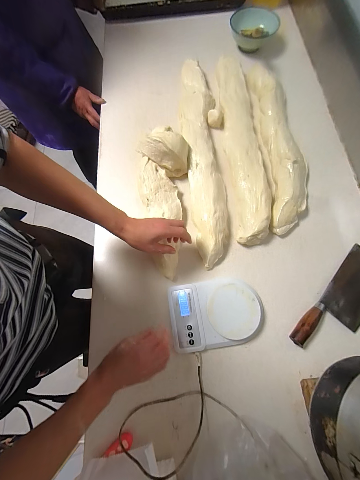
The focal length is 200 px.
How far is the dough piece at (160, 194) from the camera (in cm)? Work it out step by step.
Edge pixels: (165, 127), (165, 277)
Actual size: about 38.3 cm
Size in the image = 277 - 127 = 150 px
Depth = focal length * actual size / size in the image = 200 * 38.3 / 150 = 51.1 cm
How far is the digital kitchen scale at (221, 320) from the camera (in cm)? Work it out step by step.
Edge pixels: (169, 315), (263, 315)
Actual size: about 21.4 cm
Size in the image = 263 - 169 = 94 px
Depth = focal length * actual size / size in the image = 200 * 21.4 / 94 = 45.5 cm
